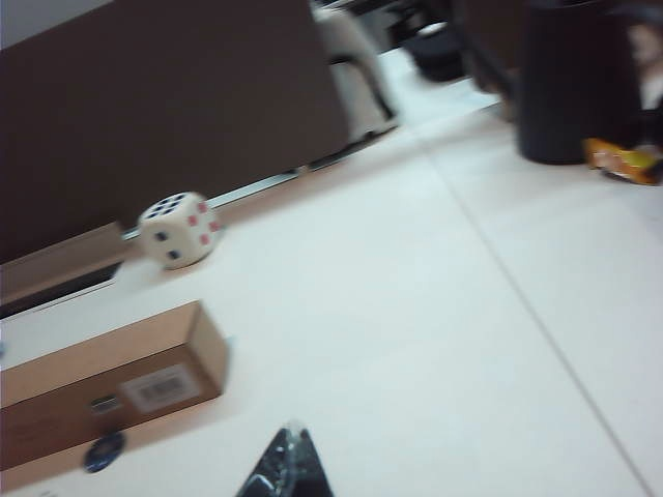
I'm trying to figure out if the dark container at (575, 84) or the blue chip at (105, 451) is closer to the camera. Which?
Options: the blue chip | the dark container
the blue chip

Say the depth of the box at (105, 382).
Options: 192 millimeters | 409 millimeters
409 millimeters

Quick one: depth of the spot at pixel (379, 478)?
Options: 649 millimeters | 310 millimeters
310 millimeters

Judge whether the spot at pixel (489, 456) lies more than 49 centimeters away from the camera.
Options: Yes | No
No

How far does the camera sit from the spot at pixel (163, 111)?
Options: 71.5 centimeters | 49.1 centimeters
71.5 centimeters

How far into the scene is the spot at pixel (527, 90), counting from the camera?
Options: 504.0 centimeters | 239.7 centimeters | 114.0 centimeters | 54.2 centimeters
54.2 centimeters

